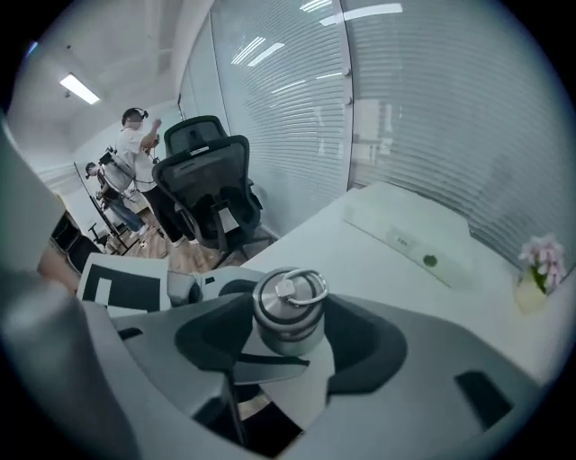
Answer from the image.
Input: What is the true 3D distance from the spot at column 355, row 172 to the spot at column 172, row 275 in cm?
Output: 61.3 cm.
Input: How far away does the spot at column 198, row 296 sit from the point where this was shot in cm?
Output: 10.3 cm.
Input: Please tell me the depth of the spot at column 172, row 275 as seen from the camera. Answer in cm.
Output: 8.6 cm.
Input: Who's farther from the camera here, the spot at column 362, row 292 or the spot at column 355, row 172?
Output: The spot at column 355, row 172.
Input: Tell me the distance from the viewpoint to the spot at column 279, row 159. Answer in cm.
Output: 79.3 cm.
